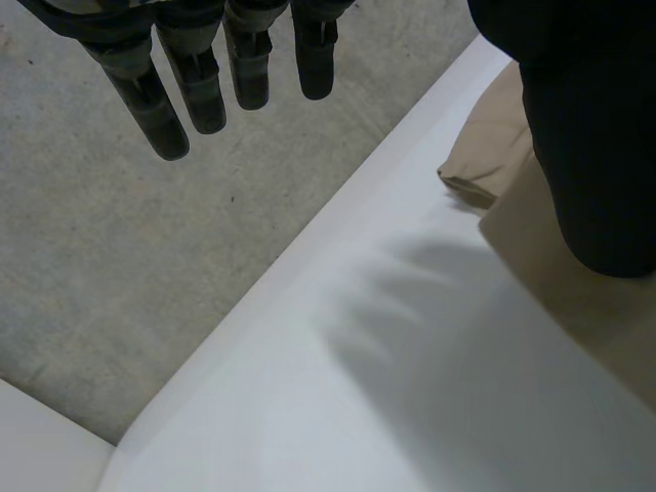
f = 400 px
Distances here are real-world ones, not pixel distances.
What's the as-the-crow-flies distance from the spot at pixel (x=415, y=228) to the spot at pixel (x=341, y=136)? I'd say 32.5cm.
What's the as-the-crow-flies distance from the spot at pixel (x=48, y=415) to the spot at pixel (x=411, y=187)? I'd say 51.7cm.
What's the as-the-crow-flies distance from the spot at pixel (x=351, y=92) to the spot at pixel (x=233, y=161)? I'd say 18.9cm.
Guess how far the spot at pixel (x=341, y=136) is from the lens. Estimated at 56.5cm.
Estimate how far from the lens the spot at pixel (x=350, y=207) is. 45.1cm from the camera.
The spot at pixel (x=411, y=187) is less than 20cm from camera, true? No
